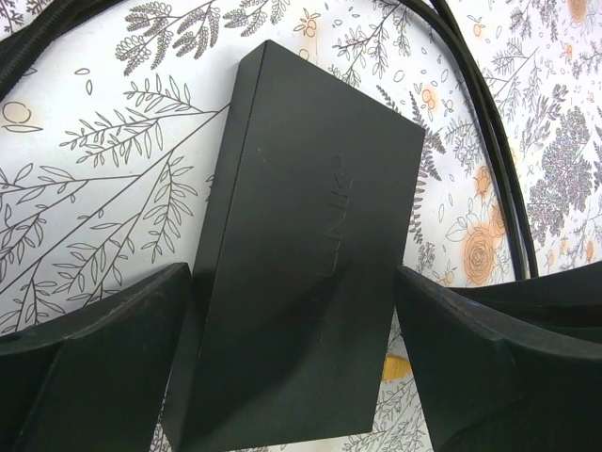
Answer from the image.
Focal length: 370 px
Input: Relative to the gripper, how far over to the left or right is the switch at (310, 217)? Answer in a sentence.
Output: For the fingers to line up with the switch at (310, 217), the hand should shift 0.3in right.
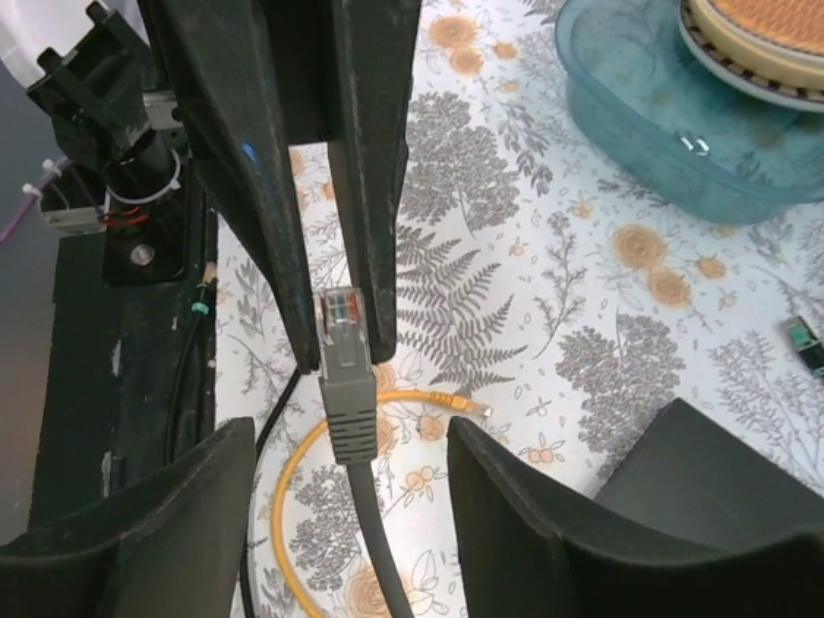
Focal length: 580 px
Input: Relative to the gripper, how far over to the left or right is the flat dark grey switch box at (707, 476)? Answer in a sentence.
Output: For the fingers to line up with the flat dark grey switch box at (707, 476), the hand should shift 8.7in right.
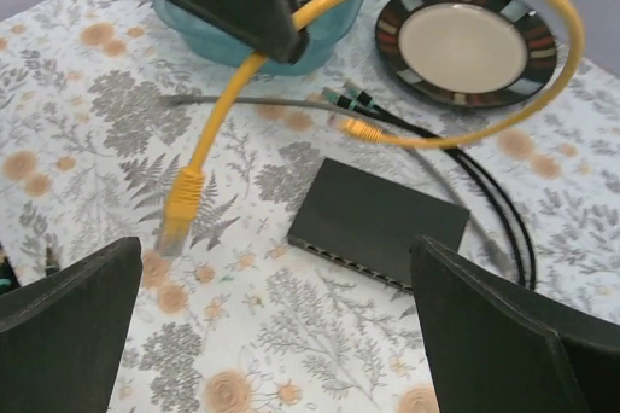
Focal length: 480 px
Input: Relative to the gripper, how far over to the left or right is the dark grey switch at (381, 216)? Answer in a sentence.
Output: For the fingers to line up with the dark grey switch at (381, 216), the hand should shift 4.1in right.
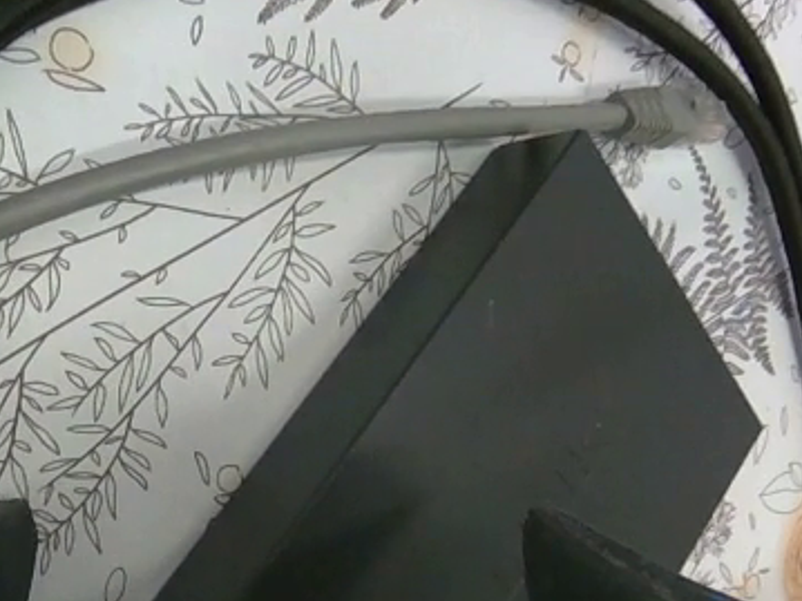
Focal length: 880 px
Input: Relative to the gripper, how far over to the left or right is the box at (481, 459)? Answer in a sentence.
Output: For the fingers to line up with the box at (481, 459), the hand should shift 1.6in right.
